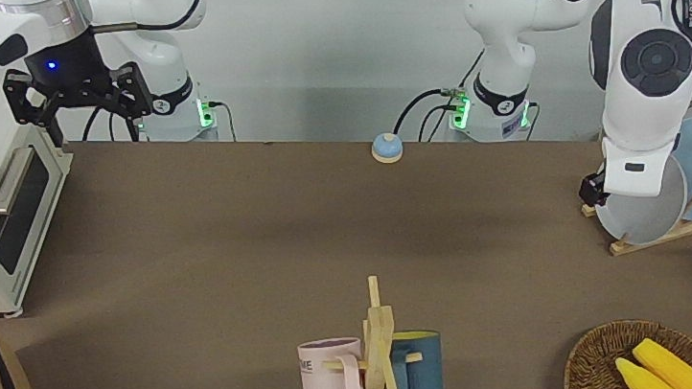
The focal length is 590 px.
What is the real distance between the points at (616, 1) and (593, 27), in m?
0.035
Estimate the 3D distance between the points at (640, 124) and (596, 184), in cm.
18.5
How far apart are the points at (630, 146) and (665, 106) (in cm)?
9.4
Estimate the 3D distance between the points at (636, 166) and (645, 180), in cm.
2.1
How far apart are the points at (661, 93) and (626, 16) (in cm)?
11.1
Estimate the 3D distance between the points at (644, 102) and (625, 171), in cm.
13.1
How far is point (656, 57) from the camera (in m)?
0.613
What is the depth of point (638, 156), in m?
0.730
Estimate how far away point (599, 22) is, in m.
0.692
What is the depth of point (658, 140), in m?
0.702
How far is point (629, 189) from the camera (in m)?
0.737
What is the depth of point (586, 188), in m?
0.862
